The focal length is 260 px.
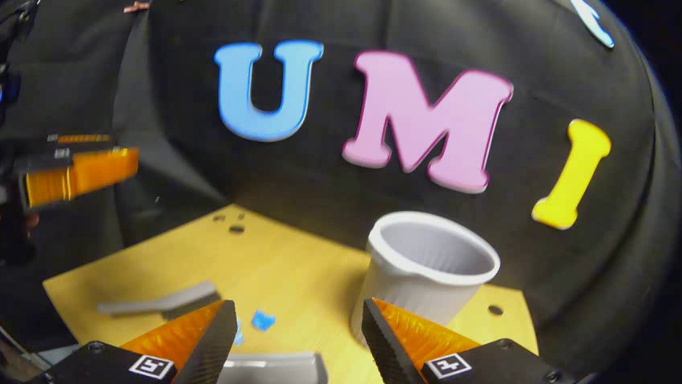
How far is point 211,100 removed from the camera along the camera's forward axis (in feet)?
2.109

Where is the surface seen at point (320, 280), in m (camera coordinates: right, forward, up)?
(-0.043, 0.593, -0.245)

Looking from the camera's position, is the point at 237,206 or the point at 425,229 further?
the point at 237,206

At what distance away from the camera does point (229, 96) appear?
618 millimetres

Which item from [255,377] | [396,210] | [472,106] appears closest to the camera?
[255,377]

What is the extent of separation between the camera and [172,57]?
60.2 cm

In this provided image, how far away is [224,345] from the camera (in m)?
0.099

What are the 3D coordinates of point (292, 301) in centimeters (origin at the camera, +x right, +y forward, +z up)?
(-9.6, 50.1, -26.8)

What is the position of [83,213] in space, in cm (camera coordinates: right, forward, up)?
(-85.2, 52.9, -8.6)

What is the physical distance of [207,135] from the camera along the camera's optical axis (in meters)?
0.710

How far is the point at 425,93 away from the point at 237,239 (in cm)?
65.5

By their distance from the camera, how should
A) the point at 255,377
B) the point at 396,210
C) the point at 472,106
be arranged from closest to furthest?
the point at 255,377 < the point at 472,106 < the point at 396,210

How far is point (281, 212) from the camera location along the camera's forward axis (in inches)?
29.44

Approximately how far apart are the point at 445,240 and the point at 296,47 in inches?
22.25

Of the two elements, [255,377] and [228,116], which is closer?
[255,377]

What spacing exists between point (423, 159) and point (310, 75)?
0.332 m

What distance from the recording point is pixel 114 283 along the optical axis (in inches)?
14.42

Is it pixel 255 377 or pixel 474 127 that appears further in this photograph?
pixel 474 127

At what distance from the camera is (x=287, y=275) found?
1.921ft

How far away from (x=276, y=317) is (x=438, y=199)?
17.79 inches

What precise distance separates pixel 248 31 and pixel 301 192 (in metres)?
0.527

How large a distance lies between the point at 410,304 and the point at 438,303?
0.039m

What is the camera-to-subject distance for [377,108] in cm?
52.1
